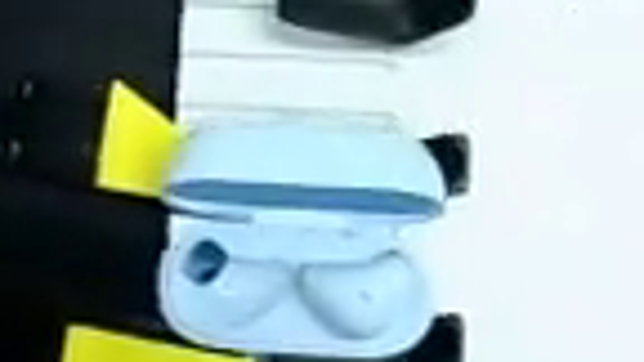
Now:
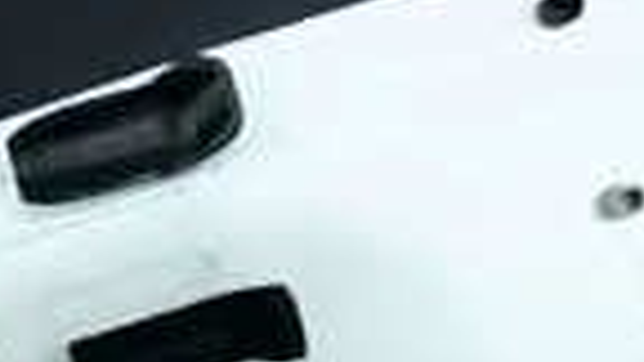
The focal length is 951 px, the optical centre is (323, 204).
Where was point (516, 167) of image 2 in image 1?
[632, 135]
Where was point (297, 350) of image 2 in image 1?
[452, 194]
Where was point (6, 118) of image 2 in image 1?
out of view
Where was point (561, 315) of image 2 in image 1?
[632, 254]
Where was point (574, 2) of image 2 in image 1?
out of view
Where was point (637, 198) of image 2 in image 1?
out of view
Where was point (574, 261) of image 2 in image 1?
out of view
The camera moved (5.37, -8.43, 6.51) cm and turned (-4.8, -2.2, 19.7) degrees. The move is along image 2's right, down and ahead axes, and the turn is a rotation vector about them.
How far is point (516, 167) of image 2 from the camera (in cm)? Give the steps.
Same point in image 1: (632, 135)
Lens distortion: too large to triangulate
Depth by eye ≈ 27.3 cm
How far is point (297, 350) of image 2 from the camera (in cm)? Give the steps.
Same point in image 1: (452, 194)
Lens distortion: small
With the camera's turn undone = (452, 194) rotated by (4.8, 2.2, -19.7) degrees = (465, 66)
Disparity in y = 66 − 350 = -284 px
Pixels from centre = 66 − 204 = -138 px
Depth = (focal length × move down − pixels from centre × move ahead) / disparity = (951 × (-8.43) − (-138) × 6.51) / (-284) = (-8016.93 − (-898.38)) / (-284) = -7118.55 / (-284) = 25.1 cm
